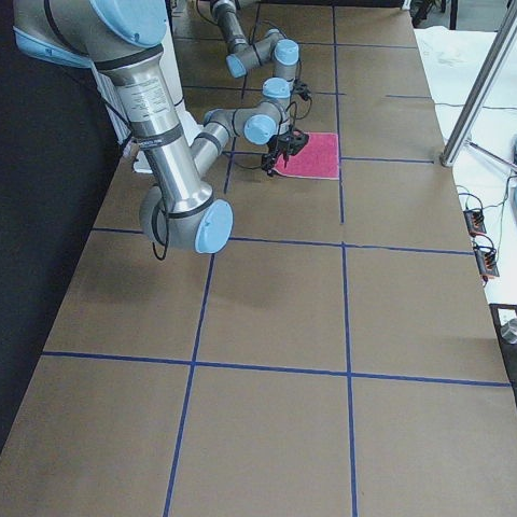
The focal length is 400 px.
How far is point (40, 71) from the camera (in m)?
1.06
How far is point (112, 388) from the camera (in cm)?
98.4
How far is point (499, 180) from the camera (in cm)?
154.5
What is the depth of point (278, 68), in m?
1.32
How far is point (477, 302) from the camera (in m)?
1.12
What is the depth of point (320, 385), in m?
0.99
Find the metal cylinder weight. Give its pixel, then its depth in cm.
(514, 331), 107.9 cm
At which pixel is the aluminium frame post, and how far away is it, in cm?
(512, 39), 104.9 cm
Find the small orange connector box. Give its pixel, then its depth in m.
(474, 218), 1.377 m
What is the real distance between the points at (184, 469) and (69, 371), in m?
0.39
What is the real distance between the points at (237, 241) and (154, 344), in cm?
39.4
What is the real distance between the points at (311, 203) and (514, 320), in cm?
68.7
